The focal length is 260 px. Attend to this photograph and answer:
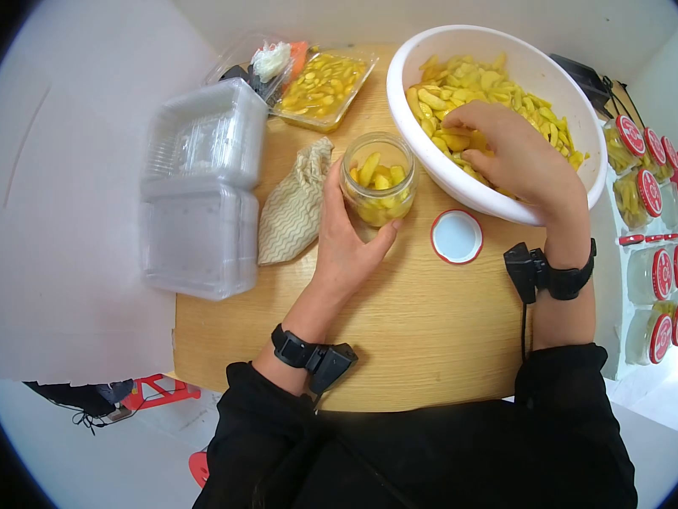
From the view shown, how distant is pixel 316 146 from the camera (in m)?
0.349

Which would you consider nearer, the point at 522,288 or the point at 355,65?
the point at 522,288

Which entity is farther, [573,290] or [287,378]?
[287,378]

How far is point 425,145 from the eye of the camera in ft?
0.719

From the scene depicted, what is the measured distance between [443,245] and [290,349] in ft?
0.751

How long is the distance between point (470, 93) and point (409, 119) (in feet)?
0.474

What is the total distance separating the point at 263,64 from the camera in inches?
12.74

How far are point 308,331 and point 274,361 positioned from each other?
57 mm

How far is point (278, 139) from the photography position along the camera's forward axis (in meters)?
0.384

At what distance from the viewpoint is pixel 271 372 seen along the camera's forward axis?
10.93 inches

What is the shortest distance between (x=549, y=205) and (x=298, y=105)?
361 mm

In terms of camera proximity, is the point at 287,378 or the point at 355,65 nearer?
the point at 287,378

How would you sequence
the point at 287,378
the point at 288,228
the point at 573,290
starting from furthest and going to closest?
the point at 288,228 > the point at 287,378 > the point at 573,290

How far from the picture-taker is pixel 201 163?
1.040 feet

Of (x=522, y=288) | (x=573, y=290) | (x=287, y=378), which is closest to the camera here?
(x=573, y=290)

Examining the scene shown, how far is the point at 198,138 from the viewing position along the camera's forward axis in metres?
0.318

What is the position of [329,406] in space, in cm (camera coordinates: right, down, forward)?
(-1.6, 21.2, 32.0)

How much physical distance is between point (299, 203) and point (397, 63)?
0.708 ft

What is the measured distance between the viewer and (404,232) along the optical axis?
334 millimetres

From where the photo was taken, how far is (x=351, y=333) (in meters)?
0.330

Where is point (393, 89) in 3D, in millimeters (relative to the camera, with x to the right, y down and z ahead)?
(56, -176, 235)

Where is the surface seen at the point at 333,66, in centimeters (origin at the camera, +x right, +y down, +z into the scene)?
(-1.4, -31.2, 35.3)

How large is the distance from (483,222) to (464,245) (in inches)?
1.94
